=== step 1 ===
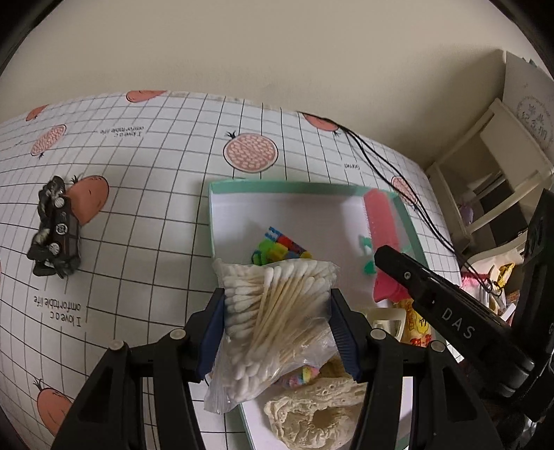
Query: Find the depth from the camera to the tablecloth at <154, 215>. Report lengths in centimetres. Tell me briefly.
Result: Its depth is about 16.9 cm.
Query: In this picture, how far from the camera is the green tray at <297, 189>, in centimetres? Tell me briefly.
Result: Maybe 20.3 cm.
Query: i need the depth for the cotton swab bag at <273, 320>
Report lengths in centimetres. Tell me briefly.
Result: The depth is 9.6 cm.
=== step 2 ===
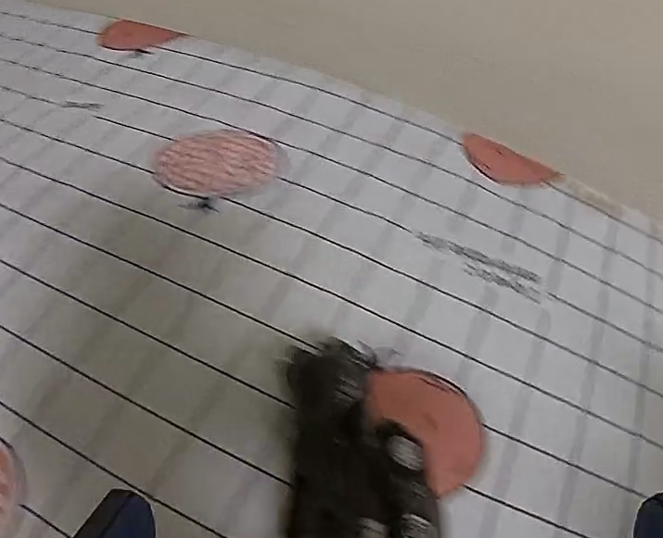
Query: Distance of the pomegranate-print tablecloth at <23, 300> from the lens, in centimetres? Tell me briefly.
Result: 23.4 cm.
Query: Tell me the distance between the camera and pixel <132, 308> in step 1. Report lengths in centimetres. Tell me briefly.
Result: The camera is 12.8 cm from pixel <132, 308> in step 1.
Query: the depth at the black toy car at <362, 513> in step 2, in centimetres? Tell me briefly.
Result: I'd estimate 15.5 cm.
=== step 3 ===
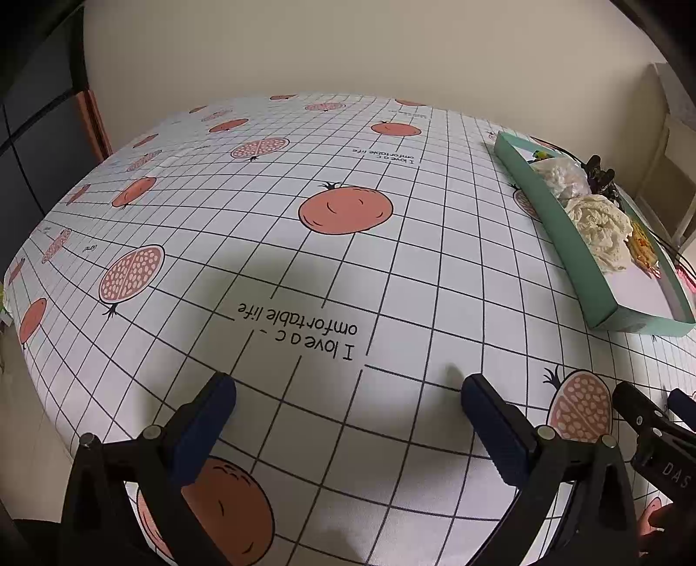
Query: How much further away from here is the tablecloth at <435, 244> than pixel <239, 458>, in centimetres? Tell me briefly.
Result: Estimated 7.5 cm.
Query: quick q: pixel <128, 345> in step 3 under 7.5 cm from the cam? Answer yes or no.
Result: No.
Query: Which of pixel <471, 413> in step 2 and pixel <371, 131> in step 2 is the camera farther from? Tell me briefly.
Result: The more distant is pixel <371, 131> in step 2.
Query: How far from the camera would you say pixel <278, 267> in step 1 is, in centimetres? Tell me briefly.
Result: Somewhere near 11.9 cm.
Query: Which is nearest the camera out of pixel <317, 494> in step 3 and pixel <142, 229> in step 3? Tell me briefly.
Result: Pixel <317, 494> in step 3 sits closer.
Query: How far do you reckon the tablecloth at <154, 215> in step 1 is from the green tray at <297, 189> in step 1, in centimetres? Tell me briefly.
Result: They're about 13.5 cm apart.
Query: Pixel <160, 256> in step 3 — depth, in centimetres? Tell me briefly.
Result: 16.8 cm, roughly.
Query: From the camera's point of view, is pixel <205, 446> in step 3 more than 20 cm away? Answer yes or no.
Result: No.
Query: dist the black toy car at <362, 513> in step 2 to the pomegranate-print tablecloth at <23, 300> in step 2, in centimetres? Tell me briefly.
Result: approx 17.9 cm
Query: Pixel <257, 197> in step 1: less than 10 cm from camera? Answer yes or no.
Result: No.
